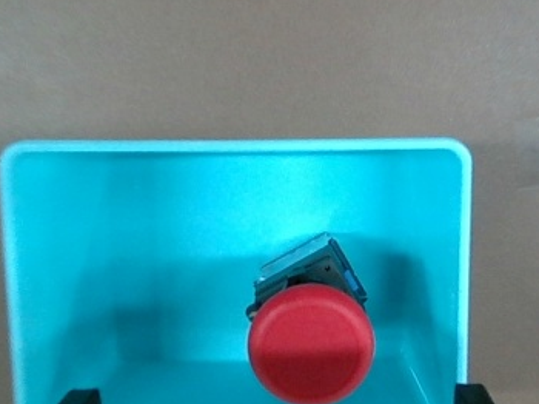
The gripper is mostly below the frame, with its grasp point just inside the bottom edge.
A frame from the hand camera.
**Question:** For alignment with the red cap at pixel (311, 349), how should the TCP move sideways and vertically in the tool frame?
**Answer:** right 0.3 in, up 0.4 in

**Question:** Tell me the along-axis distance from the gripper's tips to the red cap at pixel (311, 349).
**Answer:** 0.5 in

